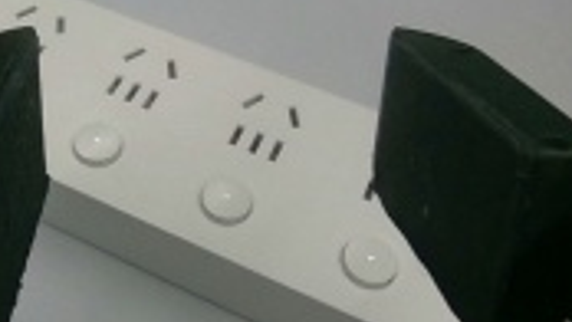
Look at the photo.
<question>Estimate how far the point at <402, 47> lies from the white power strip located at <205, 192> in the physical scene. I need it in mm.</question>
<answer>Looks like 111 millimetres.</answer>
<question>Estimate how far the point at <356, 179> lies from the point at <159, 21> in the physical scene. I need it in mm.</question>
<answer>Looks like 114 millimetres.</answer>
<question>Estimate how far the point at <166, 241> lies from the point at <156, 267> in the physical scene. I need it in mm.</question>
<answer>Looks like 18 millimetres.</answer>
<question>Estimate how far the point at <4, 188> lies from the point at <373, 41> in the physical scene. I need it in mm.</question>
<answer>Looks like 222 millimetres.</answer>
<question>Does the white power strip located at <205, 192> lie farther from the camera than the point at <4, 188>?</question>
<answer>Yes</answer>
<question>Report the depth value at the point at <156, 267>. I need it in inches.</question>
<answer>Depth: 8.6 inches.</answer>
